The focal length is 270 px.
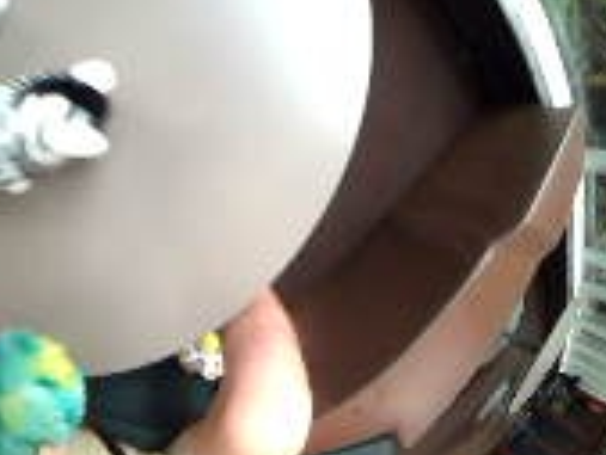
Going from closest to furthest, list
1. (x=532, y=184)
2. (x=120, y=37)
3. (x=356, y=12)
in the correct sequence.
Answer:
1. (x=120, y=37)
2. (x=356, y=12)
3. (x=532, y=184)

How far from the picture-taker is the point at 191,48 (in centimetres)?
22.7

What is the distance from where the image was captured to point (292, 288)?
3.093ft

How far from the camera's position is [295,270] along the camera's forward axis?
92.4cm

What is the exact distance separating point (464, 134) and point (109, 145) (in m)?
1.200

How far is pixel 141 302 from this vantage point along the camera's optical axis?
11.98 inches

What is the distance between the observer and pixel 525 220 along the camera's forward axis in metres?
0.583

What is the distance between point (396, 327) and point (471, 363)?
411mm

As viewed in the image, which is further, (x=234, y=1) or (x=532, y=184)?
(x=532, y=184)

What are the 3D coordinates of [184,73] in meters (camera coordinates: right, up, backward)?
(-0.124, 0.156, -0.235)

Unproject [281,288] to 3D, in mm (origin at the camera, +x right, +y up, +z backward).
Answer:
(-72, -209, -926)

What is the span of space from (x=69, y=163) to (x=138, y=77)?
0.120m

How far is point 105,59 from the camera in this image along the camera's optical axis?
0.653ft

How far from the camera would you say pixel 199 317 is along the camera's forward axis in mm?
338

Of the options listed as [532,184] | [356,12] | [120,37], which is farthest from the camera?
[532,184]

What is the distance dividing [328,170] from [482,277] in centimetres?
54.8

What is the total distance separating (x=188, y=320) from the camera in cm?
33.5

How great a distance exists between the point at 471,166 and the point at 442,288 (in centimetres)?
48.0

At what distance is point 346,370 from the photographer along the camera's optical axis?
64.0cm

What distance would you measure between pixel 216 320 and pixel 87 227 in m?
0.199

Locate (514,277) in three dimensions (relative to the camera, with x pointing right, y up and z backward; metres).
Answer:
(0.632, -0.178, -0.695)

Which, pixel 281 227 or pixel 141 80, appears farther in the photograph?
pixel 281 227

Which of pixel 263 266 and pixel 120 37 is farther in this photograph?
pixel 263 266
